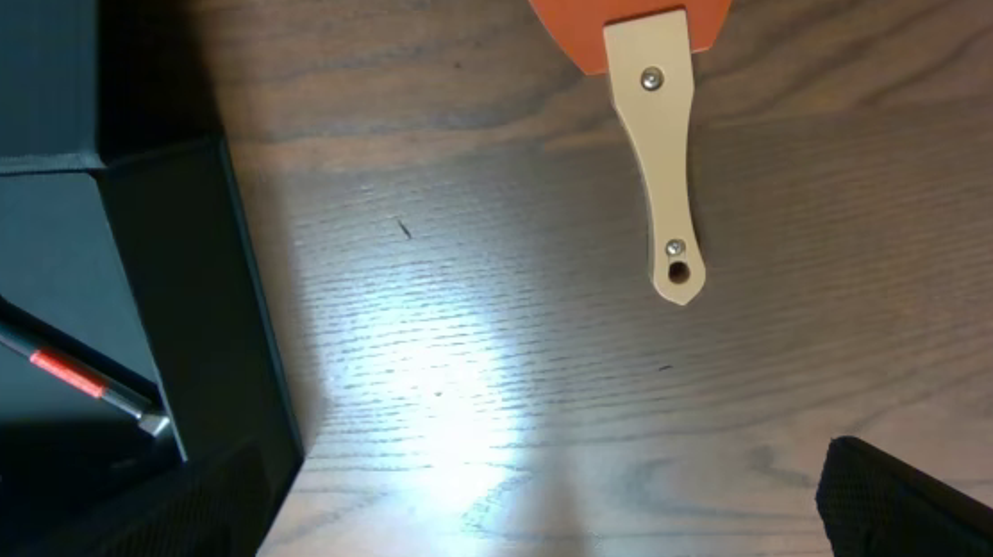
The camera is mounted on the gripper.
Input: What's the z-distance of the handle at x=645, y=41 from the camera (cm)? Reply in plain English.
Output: The handle lies at roughly 23.2cm from the camera.
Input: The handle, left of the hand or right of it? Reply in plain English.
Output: Relative to the gripper, the handle is on the right.
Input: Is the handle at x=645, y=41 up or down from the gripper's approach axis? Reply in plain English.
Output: In the gripper frame, pointing straight at the handle at x=645, y=41 requires the gripper to move up.
